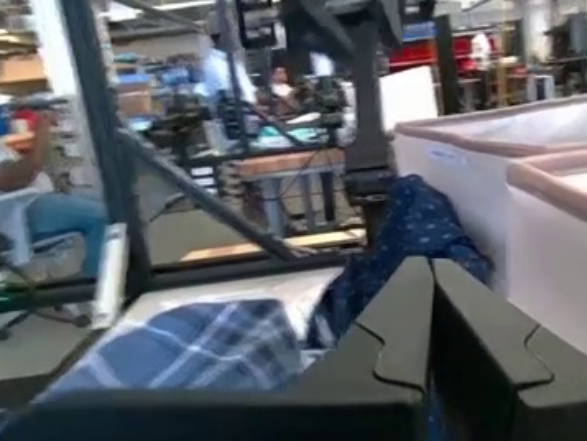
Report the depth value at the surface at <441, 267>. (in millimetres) 99 millimetres
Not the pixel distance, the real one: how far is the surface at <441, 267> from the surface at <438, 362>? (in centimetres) 1.8 centimetres
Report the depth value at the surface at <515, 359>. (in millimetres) 63 millimetres
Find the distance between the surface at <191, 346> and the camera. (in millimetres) 198 millimetres
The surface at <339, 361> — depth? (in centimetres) 6.5 centimetres
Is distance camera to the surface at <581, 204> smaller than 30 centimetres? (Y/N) Y
